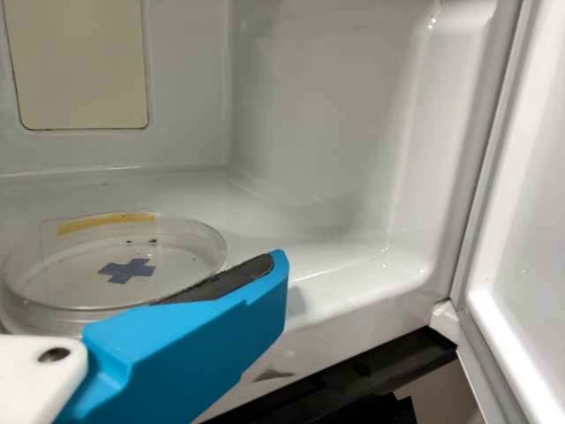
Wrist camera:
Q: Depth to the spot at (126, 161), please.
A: 369 millimetres
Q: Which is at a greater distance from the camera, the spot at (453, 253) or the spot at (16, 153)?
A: the spot at (16, 153)
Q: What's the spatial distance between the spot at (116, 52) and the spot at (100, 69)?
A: 20 millimetres
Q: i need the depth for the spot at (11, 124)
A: 321 millimetres
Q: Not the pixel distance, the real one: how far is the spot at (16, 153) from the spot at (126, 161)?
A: 85 millimetres
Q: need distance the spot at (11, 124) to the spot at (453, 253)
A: 339 millimetres
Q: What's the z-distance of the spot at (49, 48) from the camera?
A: 312 millimetres
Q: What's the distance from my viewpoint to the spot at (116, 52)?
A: 332 millimetres
